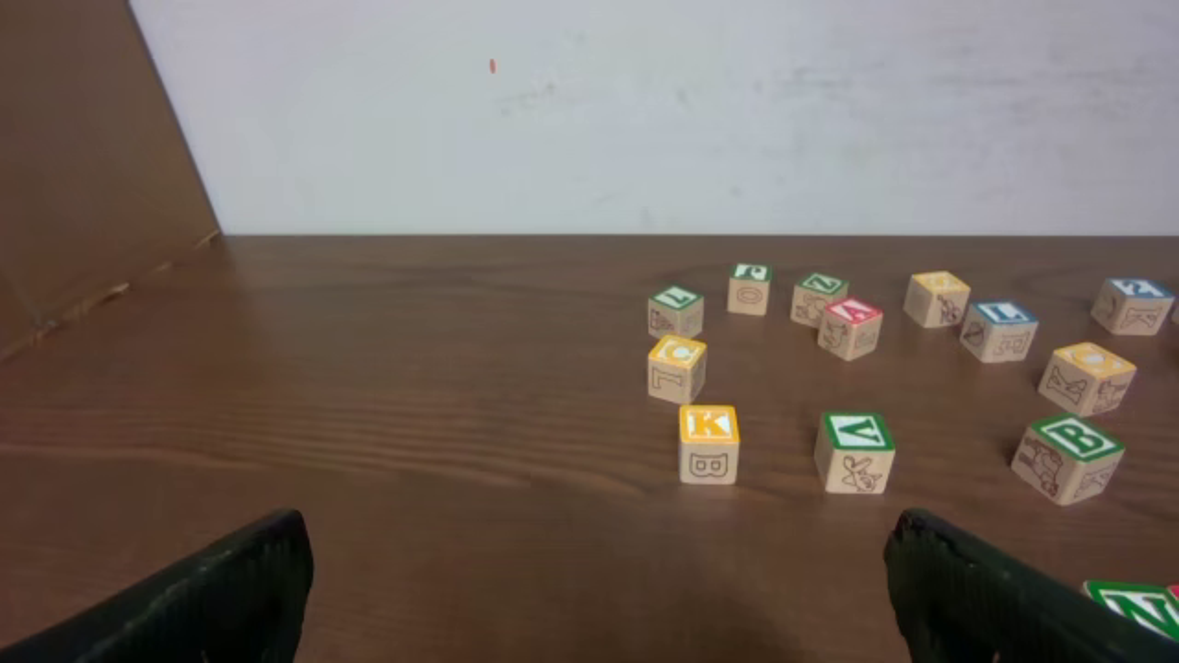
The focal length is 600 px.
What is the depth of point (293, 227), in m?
0.675
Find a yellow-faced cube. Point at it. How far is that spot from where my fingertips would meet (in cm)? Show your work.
Where the fingertips would meet: at (587, 544), depth ≈ 9.5 cm
Yellow-faced cube: at (710, 435), depth ≈ 31.1 cm
Forward = object depth - fingertip depth = 31.1 - 9.5 = 21.6 cm
Right of the fingertips ≈ 6.1 cm
Down from the fingertips ≈ 2.0 cm
Total distance = sqrt(forward^2 + right^2 + down^2) = sqrt(21.6^2 + 6.1^2 + 2.0^2) = 22.5 cm
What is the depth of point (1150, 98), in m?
0.502
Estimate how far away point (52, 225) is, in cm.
51.2
